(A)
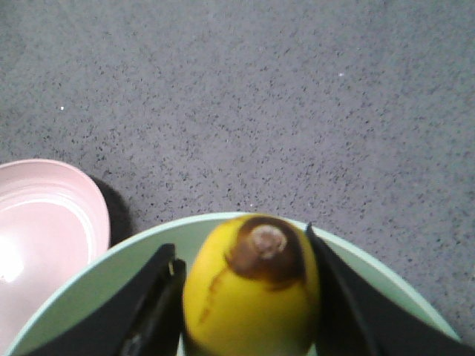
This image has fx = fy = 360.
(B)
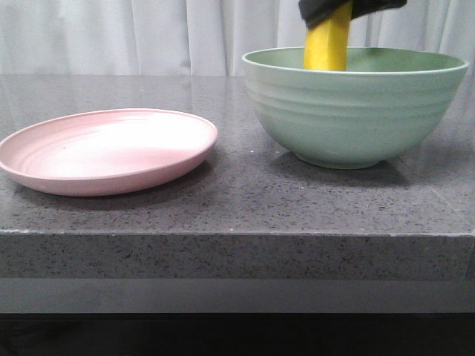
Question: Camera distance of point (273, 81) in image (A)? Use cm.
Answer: Approximately 37.0 centimetres

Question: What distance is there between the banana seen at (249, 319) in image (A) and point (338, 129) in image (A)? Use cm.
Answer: Approximately 26.5 centimetres

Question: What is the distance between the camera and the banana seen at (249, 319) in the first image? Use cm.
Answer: Approximately 8.0 centimetres

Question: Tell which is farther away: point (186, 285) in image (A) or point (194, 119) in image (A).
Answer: Point (194, 119) in image (A)

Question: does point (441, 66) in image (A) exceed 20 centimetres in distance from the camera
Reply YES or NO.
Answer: YES

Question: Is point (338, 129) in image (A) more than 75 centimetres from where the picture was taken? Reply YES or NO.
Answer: NO

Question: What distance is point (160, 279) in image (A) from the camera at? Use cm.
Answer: Approximately 9.0 centimetres

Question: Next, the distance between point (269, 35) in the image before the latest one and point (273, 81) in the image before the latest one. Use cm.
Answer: Approximately 7.7 centimetres

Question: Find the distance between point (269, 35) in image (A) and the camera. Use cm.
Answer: Approximately 41.4 centimetres

